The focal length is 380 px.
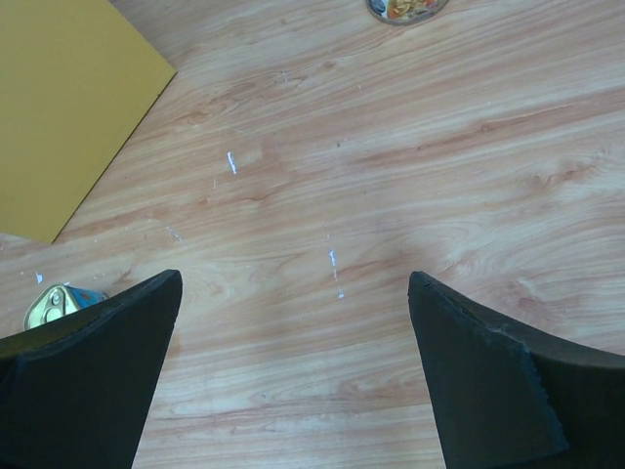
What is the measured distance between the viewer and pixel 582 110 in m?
0.290

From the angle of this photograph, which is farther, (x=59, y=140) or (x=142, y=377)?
(x=59, y=140)

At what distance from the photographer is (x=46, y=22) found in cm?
30.9

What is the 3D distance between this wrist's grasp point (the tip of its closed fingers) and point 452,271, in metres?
0.181

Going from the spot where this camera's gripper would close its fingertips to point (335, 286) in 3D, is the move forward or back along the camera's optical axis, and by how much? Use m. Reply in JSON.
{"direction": "forward", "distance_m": 0.163}

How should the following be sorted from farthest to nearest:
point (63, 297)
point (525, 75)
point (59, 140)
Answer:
point (59, 140) → point (63, 297) → point (525, 75)

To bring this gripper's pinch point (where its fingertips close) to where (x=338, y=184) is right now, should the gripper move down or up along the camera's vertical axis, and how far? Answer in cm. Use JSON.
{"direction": "up", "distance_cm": 6.2}

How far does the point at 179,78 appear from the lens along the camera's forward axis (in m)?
0.427

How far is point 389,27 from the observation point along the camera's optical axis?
362mm

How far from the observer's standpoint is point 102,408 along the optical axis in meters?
0.096

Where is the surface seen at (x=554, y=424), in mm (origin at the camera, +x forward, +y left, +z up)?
(62, -40, -32)

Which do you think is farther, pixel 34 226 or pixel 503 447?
pixel 34 226

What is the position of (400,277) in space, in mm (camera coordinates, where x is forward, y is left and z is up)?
(299, -72, -35)

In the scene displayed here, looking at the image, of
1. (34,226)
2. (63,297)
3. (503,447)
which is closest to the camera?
(503,447)

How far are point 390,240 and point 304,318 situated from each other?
0.310ft

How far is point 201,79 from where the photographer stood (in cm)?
41.7

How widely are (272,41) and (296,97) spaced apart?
7.9 centimetres

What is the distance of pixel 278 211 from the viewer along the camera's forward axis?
34.6 centimetres

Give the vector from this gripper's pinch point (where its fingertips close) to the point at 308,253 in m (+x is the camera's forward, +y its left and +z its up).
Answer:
(0.178, -0.005, 0.001)

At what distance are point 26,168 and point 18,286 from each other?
0.485 ft

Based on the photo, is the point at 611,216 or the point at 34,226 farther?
the point at 34,226

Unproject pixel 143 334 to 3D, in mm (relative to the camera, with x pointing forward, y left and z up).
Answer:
(118, 52, -32)

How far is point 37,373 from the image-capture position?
73 millimetres

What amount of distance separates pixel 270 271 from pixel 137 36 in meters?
0.269

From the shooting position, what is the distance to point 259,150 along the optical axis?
370 millimetres

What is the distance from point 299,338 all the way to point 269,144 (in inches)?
7.25

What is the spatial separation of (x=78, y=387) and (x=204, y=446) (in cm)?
26.7
